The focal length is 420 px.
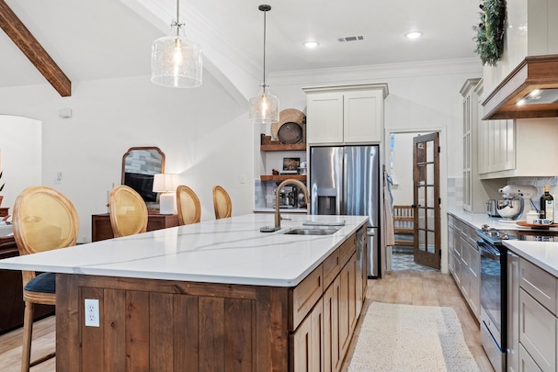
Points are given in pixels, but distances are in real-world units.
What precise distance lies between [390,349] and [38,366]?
7.79 ft

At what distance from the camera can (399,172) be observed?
8334 mm

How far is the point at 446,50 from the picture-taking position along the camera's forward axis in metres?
5.12

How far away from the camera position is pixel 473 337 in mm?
3237

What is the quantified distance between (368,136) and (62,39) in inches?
164

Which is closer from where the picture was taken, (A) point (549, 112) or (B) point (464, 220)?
(A) point (549, 112)

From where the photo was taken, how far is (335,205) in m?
5.34

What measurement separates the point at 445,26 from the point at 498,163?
157cm

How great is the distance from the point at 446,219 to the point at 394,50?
2.32 metres

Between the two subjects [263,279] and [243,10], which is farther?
[243,10]

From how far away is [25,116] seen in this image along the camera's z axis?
6.51 meters

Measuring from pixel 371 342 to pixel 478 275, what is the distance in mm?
986

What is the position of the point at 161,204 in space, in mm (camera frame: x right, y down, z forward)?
(-1598, 250, 5633)

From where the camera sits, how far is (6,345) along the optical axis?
300cm

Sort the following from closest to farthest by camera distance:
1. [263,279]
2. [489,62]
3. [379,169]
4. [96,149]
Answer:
[263,279] < [489,62] < [379,169] < [96,149]

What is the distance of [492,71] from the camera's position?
3205 millimetres

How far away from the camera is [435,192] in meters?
5.71

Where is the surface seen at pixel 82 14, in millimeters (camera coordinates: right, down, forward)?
(-2251, -1966, 4765)

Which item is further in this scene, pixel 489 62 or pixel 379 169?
pixel 379 169

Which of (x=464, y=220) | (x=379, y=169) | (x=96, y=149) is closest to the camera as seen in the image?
(x=464, y=220)

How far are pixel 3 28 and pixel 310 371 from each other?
18.9ft

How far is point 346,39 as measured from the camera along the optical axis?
4778 mm

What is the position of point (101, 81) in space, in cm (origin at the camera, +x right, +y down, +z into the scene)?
(-267, -157, 625)
